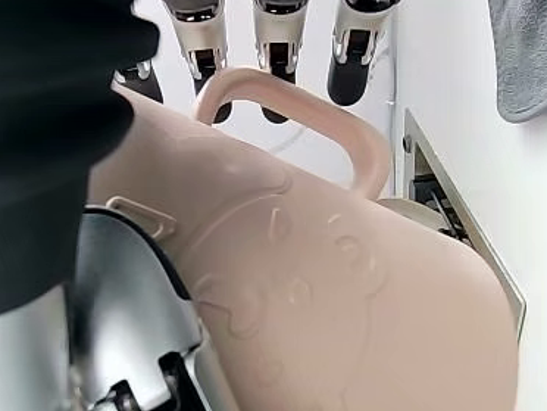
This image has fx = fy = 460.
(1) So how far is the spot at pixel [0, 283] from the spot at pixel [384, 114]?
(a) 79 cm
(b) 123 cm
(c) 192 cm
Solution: a
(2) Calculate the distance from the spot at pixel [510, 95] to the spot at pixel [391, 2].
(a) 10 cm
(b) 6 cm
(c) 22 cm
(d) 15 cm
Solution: c
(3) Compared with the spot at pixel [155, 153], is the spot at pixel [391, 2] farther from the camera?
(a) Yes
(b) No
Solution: a
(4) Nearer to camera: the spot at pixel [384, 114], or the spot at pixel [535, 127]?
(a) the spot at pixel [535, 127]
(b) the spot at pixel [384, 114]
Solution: a
